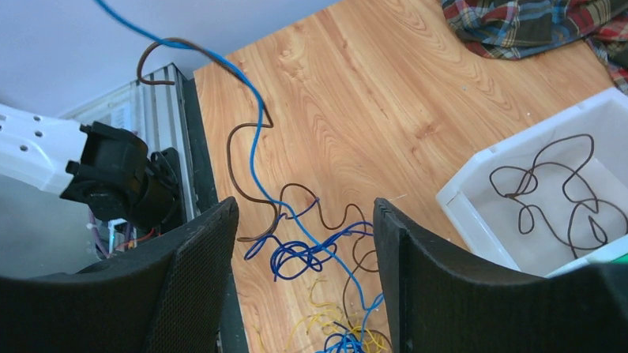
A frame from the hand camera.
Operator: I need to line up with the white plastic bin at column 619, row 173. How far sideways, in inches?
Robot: 11.8 to the right
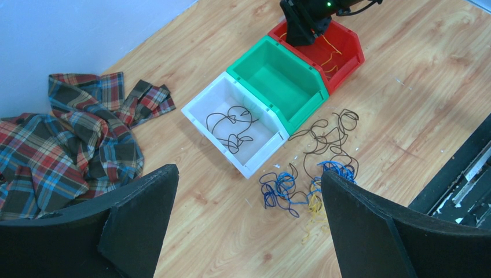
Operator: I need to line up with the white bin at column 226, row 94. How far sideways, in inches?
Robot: 2.3 to the left
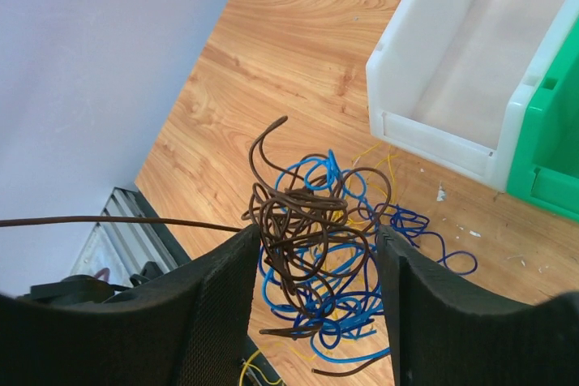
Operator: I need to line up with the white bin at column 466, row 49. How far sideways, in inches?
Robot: 4.8 to the right
